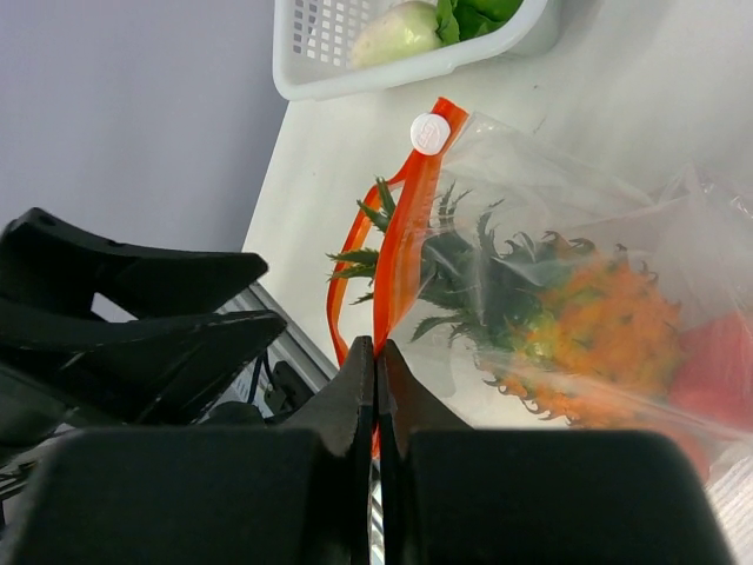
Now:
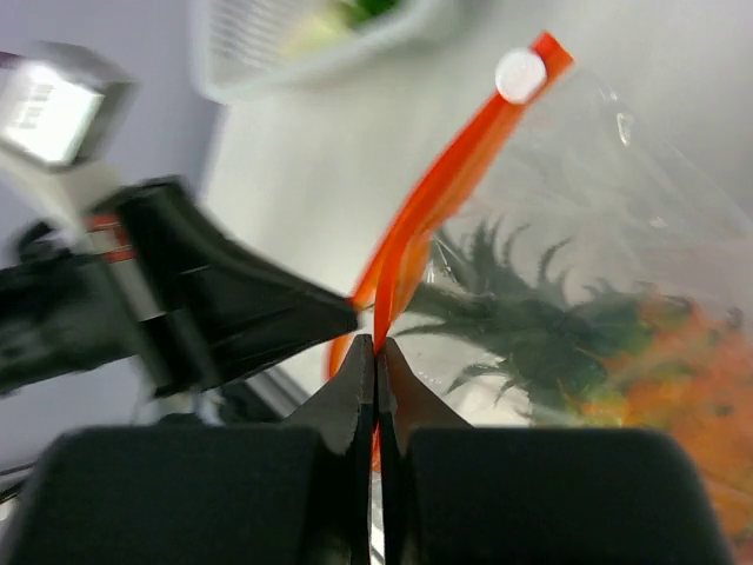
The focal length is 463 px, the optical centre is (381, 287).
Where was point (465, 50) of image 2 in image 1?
[552, 60]
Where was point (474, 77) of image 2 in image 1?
[560, 90]
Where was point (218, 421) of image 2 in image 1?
[266, 405]
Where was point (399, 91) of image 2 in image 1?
[476, 97]
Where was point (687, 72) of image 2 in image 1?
out of view
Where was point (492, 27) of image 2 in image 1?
[585, 38]
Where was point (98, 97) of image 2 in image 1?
moved
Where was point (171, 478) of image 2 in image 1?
on the gripper
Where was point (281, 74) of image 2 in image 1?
[361, 79]
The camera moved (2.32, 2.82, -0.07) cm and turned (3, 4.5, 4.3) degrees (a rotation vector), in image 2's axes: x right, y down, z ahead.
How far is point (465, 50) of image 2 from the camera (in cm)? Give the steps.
Match in image 1: (552, 60)
Lens distortion: small
With the camera's turn undone = (552, 60) rotated by (-3, -4.5, -4.3) degrees = (493, 84)
Parallax in y = 84 - 50 = 34 px
Pixels from centre = 84 - 287 = -203 px
Depth = (focal length * move down - pixels from centre * move ahead) / parallax = (463 * 2.82 - (-203) * (-0.07)) / 34 = (1305.66 - 14.21) / 34 = 1291.45 / 34 = 38.0 cm
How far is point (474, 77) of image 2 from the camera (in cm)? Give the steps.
Match in image 1: (560, 90)
Lens distortion: small
With the camera's turn undone = (560, 90) rotated by (-3, -4.5, -4.3) degrees = (503, 112)
Parallax in y = 112 - 77 = 35 px
Pixels from centre = 112 - 287 = -175 px
Depth = (focal length * move down - pixels from centre * move ahead) / parallax = (463 * 2.82 - (-175) * (-0.07)) / 35 = (1305.66 - 12.25) / 35 = 1293.41 / 35 = 37.0 cm
